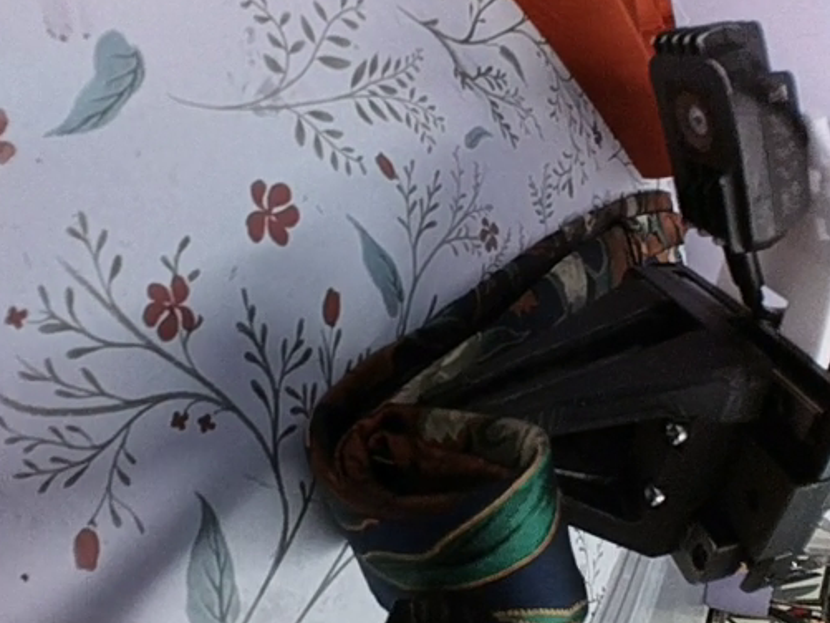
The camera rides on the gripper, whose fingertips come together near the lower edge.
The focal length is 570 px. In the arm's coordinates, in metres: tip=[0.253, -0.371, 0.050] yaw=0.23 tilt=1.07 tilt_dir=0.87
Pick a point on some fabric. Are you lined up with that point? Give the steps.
Fabric: at (202, 173)
Where the gripper would land if it went straight down: (429, 620)
Gap right in the picture ≈ -0.020 m
Gap up in the picture ≈ 0.089 m
Picture right, in the arm's axes = (cos(yaw), sin(yaw)) = (cos(0.23), sin(0.23)) = (0.974, 0.228)
Picture up, in the arm's axes = (-sin(yaw), cos(yaw)) = (-0.228, 0.974)
Move = gap right × picture right + gap up × picture up = -0.020 × (0.974, 0.228) + 0.089 × (-0.228, 0.974) = (-0.040, 0.082) m
Target = tip + move = (0.253, -0.371) + (-0.040, 0.082) = (0.213, -0.289) m
Distance to move = √((-0.040)² + 0.082²) = 0.091 m
Lined up (within 0.02 m)? 0.091 ≥ 0.02, so no
